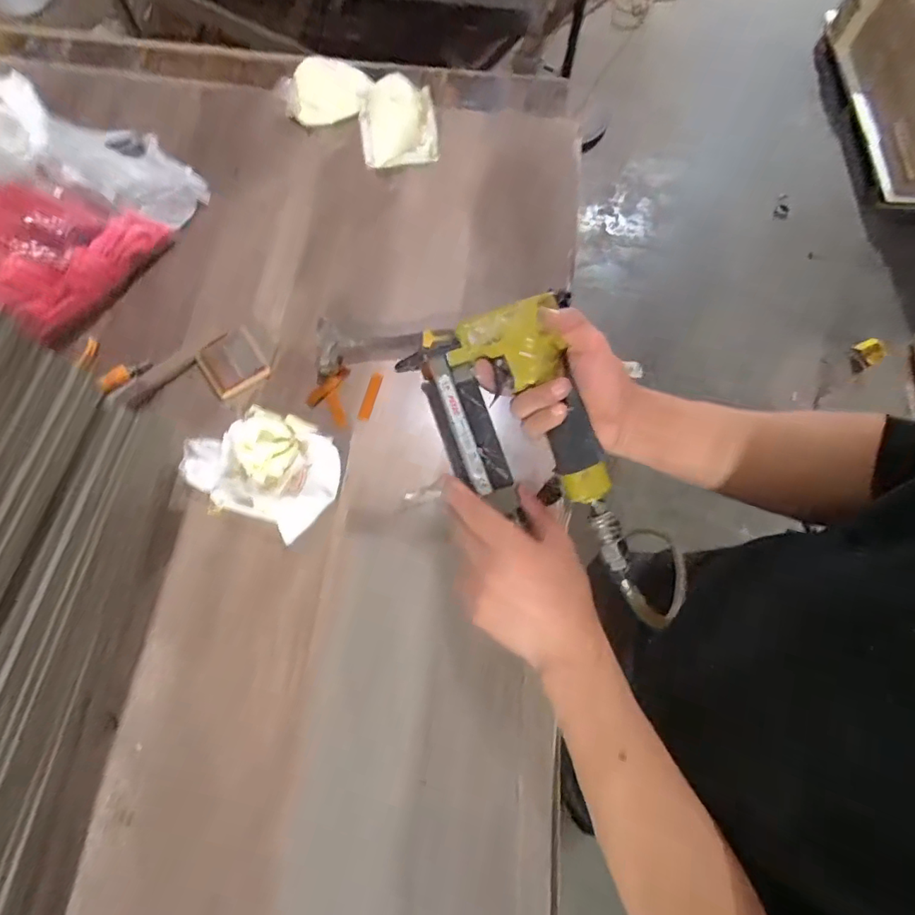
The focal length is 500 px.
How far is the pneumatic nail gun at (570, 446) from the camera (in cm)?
41.7
